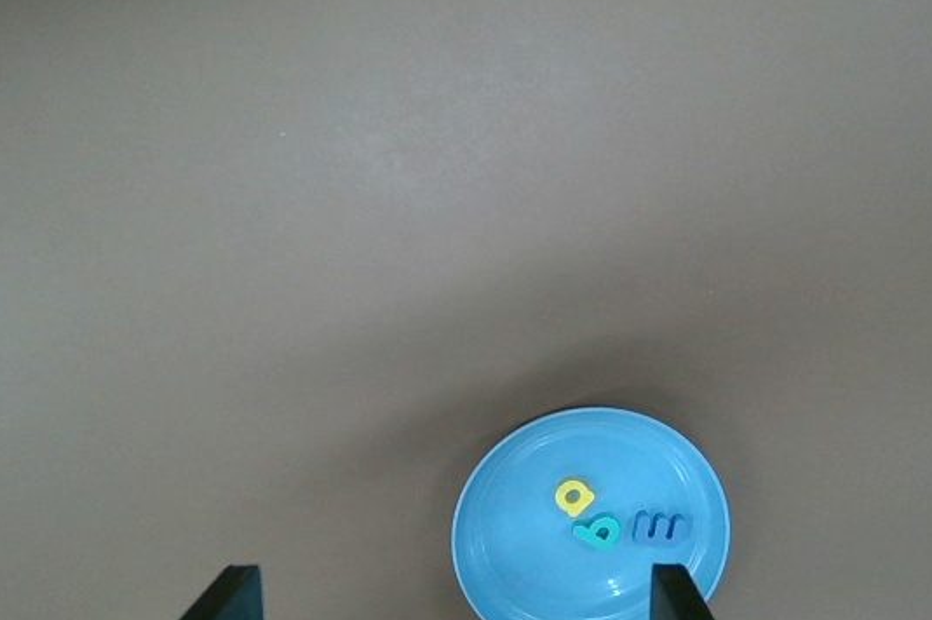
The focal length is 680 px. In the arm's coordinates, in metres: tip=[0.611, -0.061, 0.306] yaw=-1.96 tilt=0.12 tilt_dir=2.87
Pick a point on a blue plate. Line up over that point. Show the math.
Blue plate: pixel (589, 497)
Where the gripper would land: (478, 323)
Offset right in the image ≈ 0.077 m
Offset up in the image ≈ -0.126 m
Image right, in the arm's axes = (cos(yaw), sin(yaw)) = (cos(-1.96), sin(-1.96)) = (-0.379, -0.925)
Image up, in the arm's axes = (-sin(yaw), cos(yaw)) = (0.925, -0.379)
Move = offset right × image right + offset up × image up = 0.077 × (-0.379, -0.925) + (-0.126) × (0.925, -0.379) = (-0.146, -0.023) m
New position = tip + move = (0.611, -0.061) + (-0.146, -0.023) = (0.465, -0.084) m
Distance to move = √((-0.146)² + (-0.023)²) = 0.148 m
Lined up before the move (within 0.02 m)? 0.148 ≥ 0.02, so no
